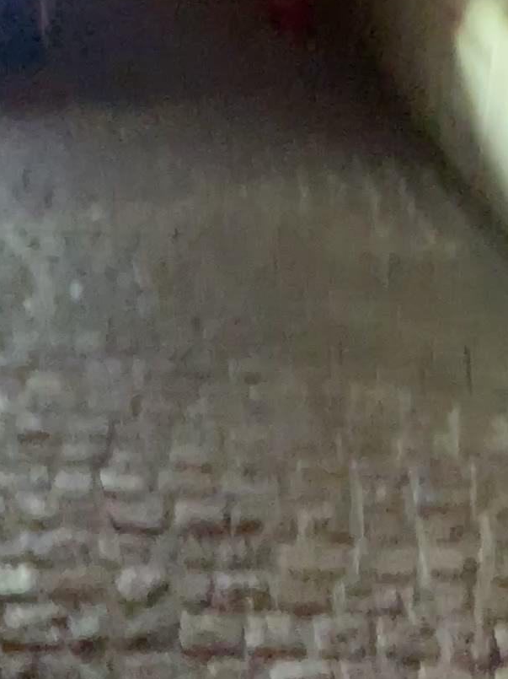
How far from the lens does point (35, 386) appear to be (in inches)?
116

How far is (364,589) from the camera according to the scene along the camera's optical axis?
2265 mm

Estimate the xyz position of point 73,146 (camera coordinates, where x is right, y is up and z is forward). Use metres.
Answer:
(-0.64, 0.69, 4.71)

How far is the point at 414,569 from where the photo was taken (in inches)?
91.3

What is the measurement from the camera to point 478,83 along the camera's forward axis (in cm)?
428

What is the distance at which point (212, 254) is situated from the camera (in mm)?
3731

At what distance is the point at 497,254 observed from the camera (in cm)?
381

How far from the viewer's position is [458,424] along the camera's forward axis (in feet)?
9.24

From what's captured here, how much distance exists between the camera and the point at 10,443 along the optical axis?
8.87 ft

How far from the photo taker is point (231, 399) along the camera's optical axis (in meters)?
2.90
